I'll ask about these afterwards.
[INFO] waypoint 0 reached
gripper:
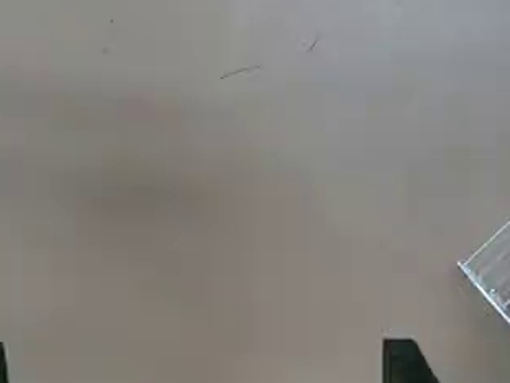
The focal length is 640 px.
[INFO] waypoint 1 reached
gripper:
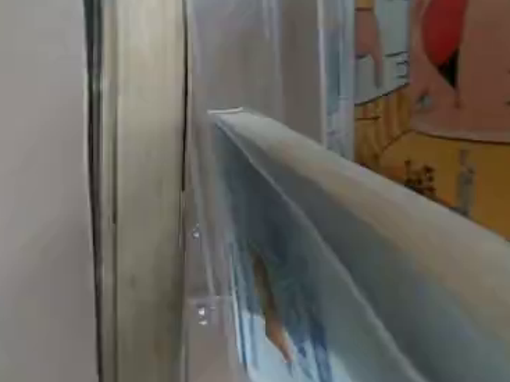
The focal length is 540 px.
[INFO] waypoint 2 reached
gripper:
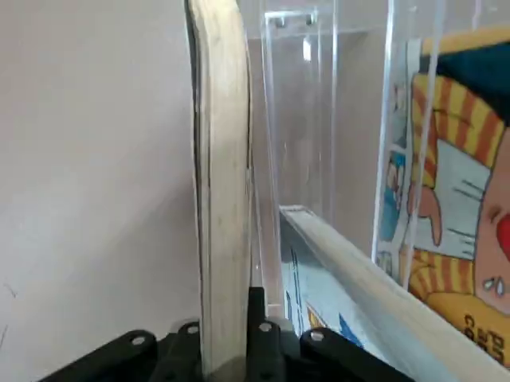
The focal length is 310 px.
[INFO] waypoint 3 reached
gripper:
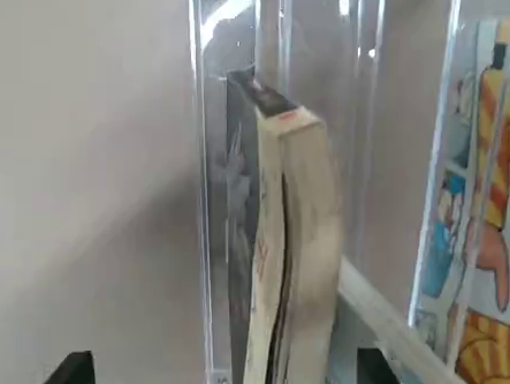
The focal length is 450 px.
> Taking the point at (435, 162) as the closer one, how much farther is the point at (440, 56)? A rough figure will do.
Just about 15 cm.
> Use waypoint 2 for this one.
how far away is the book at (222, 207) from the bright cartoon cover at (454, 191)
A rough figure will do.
I'd say 9 cm.
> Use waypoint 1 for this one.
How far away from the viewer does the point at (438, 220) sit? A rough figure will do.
I'd say 15 cm.
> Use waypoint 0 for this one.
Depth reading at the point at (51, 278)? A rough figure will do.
Approximately 66 cm.
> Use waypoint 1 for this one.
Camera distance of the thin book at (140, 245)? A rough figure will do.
About 8 cm from the camera.
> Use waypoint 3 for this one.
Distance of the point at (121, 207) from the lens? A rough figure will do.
Around 34 cm.
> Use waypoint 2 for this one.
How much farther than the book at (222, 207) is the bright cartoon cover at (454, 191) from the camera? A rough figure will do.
That's about 4 cm.
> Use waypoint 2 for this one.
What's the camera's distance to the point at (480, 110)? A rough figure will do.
That's 10 cm.
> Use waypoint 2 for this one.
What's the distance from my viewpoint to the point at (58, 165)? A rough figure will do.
Its depth is about 32 cm.
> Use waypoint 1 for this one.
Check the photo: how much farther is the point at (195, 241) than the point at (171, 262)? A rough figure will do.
My estimate is 33 cm.
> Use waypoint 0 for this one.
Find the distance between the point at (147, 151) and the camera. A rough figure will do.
62 cm.
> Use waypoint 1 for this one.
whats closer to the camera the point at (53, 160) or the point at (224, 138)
The point at (224, 138) is nearer the lens.
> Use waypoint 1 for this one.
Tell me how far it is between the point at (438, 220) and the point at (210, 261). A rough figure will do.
That's roughly 29 cm.
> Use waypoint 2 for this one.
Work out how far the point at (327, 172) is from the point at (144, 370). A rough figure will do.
Around 28 cm, point to point.
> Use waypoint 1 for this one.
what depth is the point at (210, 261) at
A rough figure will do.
Estimated at 42 cm.
